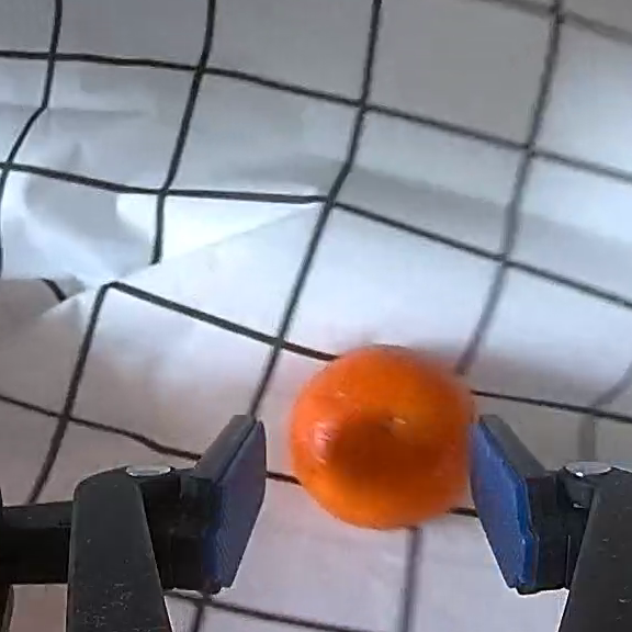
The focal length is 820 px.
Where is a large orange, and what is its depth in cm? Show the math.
Pixel: (382, 419)
Edges: (371, 526), (387, 347)
Size in pixels = sqrt((387 - 371)^2 + (526 - 347)^2) = 180 px
Real size ≈ 4.3 cm
Distance from the camera = focal length * real size / size in pixels = 820 * 4.3 / 180 = 19.6 cm
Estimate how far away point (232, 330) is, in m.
0.209
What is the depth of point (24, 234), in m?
0.214
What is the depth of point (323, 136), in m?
0.227
